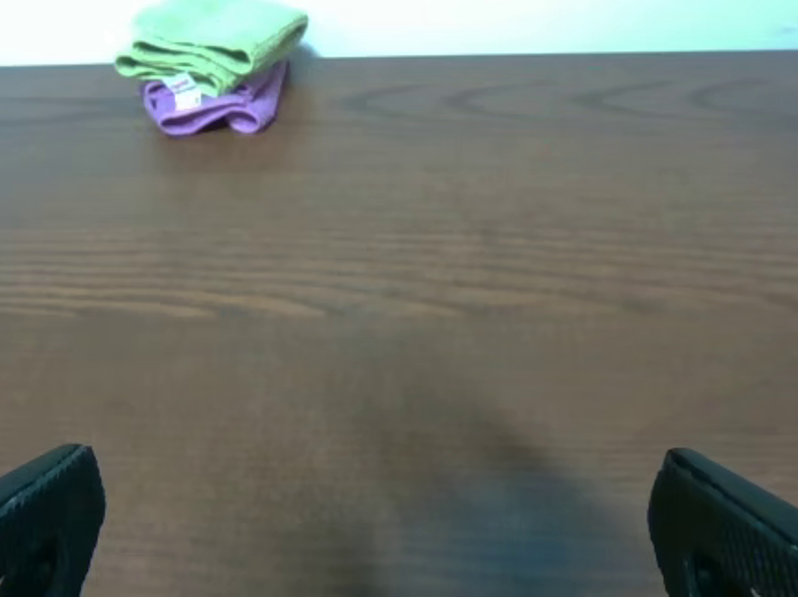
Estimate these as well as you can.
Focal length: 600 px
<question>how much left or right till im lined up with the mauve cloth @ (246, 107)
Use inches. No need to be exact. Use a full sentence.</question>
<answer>The off-center distance of the mauve cloth @ (246, 107) from the gripper centerline is 4 in to the left.</answer>
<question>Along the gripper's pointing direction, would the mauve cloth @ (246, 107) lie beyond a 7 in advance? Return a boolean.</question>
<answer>True</answer>
